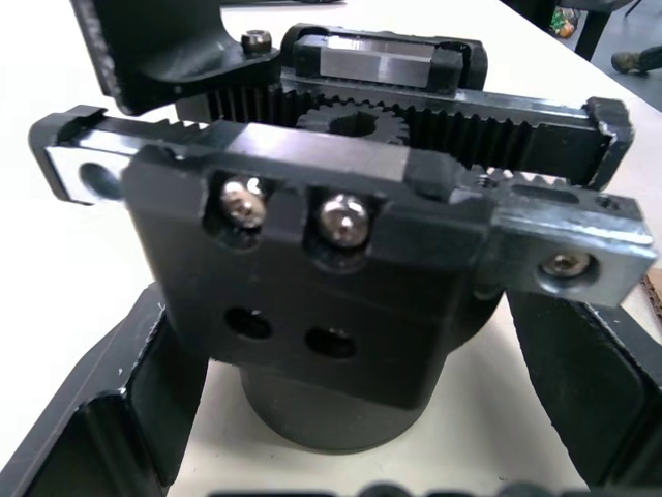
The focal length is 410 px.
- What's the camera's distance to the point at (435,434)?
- 8.8 cm
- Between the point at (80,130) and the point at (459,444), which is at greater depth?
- The point at (459,444)
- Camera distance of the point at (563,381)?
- 7.4 cm
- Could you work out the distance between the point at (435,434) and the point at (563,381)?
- 2.9 cm
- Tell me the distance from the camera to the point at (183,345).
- 6.4 cm
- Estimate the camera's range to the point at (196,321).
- 6.0 cm
